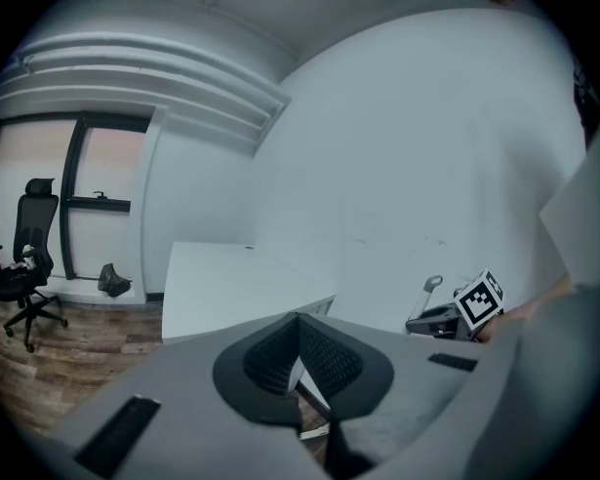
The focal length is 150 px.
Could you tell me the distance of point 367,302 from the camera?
51.0 centimetres

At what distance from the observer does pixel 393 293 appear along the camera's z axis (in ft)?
1.461

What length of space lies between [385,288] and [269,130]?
157.0 cm

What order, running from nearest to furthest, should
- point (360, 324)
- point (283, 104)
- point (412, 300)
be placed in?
point (412, 300) < point (360, 324) < point (283, 104)

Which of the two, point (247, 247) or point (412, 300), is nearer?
point (412, 300)

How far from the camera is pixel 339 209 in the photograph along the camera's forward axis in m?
0.637

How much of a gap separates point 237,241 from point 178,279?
3.751 ft

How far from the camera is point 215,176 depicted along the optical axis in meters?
1.237

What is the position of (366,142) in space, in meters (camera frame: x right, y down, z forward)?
(0.288, -0.421, 0.543)

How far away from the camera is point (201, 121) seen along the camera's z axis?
99.3cm

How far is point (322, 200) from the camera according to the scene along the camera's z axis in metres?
0.709

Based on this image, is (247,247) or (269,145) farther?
(269,145)

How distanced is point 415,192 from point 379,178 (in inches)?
5.84

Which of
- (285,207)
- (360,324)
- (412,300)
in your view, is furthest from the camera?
(285,207)

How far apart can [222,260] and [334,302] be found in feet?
1.965

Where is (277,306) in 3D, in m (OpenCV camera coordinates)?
(-0.072, 0.217, 0.449)

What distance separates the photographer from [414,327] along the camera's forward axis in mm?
235

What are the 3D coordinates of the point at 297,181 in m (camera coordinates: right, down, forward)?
(-0.017, -0.354, 0.863)

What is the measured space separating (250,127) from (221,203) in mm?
873

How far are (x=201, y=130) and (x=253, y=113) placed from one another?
551 millimetres

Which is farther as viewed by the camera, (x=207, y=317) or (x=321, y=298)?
(x=321, y=298)

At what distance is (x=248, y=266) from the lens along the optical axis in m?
0.726

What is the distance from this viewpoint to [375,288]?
49.6 cm
